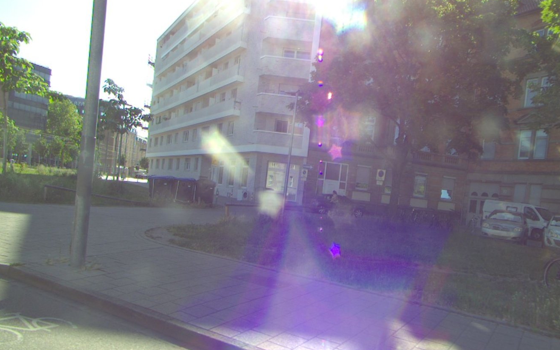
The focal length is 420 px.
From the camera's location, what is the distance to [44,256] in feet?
22.9

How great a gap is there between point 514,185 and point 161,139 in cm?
4616

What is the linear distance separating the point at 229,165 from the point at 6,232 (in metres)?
30.1

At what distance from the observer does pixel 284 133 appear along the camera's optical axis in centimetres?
3810

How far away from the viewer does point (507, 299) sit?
20.8ft

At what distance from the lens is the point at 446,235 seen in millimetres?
17384

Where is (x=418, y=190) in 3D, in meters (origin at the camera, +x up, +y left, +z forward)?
(-1.26, -11.39, 33.53)

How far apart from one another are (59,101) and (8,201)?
4665 millimetres

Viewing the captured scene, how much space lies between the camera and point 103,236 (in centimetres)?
918

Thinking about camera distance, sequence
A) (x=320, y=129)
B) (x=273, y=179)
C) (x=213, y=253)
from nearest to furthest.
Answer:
(x=213, y=253) < (x=320, y=129) < (x=273, y=179)

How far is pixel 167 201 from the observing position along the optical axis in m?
19.6

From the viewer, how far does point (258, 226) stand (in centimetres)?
1364

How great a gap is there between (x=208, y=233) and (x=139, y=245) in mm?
2443

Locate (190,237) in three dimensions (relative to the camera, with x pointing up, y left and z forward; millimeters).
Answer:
(-1427, 2081, 10062)

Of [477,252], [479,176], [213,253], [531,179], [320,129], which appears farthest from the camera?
[479,176]

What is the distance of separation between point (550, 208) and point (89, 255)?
29.3m

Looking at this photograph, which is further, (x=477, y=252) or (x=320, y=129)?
(x=320, y=129)

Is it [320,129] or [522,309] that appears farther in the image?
[320,129]

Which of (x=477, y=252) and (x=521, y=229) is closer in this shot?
(x=477, y=252)

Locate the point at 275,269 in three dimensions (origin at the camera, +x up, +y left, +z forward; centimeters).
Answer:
(-157, 7, 715)

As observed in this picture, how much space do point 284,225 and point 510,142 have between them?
23.4 meters

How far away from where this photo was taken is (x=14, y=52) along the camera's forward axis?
15.8 m

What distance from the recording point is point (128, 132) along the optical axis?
24690mm
